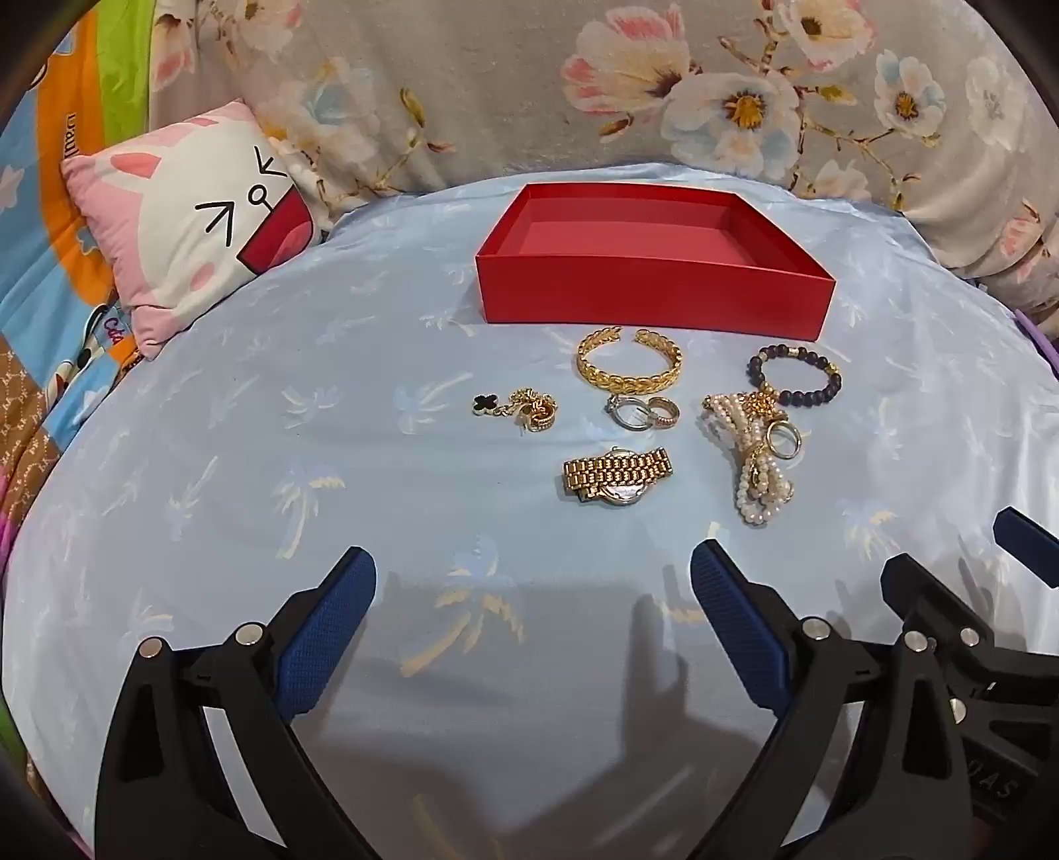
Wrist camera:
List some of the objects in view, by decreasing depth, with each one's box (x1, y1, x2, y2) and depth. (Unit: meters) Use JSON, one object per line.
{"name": "red box", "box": [476, 183, 835, 341], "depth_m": 0.345}
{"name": "gold bangle", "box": [576, 326, 682, 395], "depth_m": 0.205}
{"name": "ring", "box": [516, 396, 557, 433], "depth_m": 0.195}
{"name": "ring", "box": [605, 394, 680, 432], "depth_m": 0.195}
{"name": "black bead bracelet", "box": [748, 344, 842, 406], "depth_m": 0.190}
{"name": "pearl bracelet", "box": [703, 392, 802, 525], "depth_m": 0.184}
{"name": "gold wristwatch", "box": [563, 447, 672, 505], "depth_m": 0.157}

